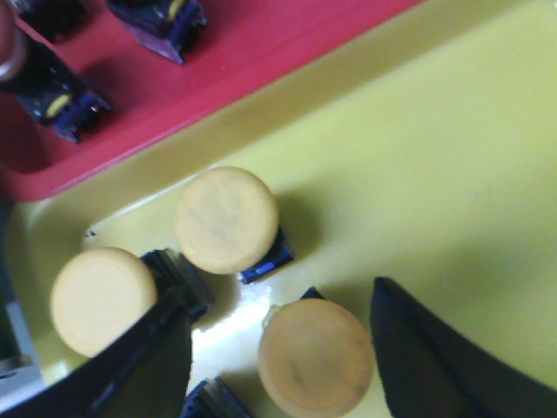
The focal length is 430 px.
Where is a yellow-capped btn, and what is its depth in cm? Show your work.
Pixel: (105, 289)
Edge pixels: (57, 333), (137, 258)
Size in pixels = sqrt((137 - 57)**2 + (333 - 258)**2) = 110 px
Actual size ~ 3.8 cm
Distance = focal length * actual size / size in pixels = 430 * 3.8 / 110 = 14.9 cm
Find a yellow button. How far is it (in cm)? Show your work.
Pixel: (227, 225)
Edge pixels: (227, 167), (227, 273)
Size in pixels = 273 - 167 = 106 px
Actual size ~ 3.8 cm
Distance = focal length * actual size / size in pixels = 430 * 3.8 / 106 = 15.4 cm
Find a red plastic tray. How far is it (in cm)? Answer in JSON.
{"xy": [254, 41], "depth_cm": 24.6}
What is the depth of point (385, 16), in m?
0.21
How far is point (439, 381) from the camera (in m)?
0.07
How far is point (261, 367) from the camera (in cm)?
13.8
